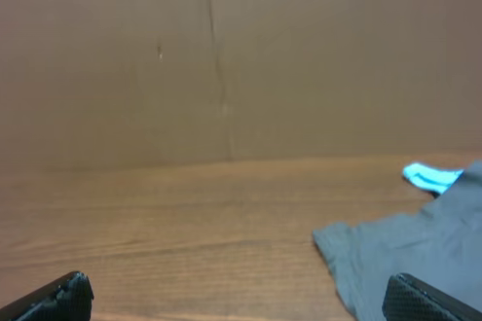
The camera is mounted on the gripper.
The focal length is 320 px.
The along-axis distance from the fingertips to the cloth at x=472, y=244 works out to 8.1 inches.
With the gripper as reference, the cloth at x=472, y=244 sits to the right.
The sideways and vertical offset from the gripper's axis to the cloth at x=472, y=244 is 9.9 inches right and 5.4 inches down.
